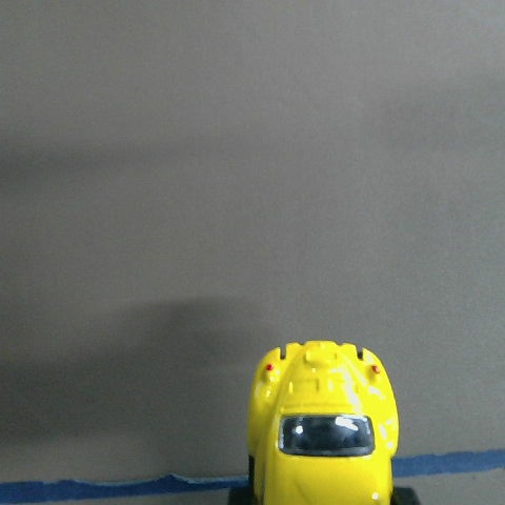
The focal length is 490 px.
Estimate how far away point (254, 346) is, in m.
0.260
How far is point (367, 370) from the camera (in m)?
0.154
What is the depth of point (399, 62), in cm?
26.9
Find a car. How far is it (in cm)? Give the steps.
Pixel: (323, 421)
Endpoints: (248, 422), (398, 422)
Size in pixels = 398 - 248 = 150 px
Physical size ~ 4.6 cm
Depth = focal length * physical size / size in pixels = 490 * 4.6 / 150 = 15.0 cm
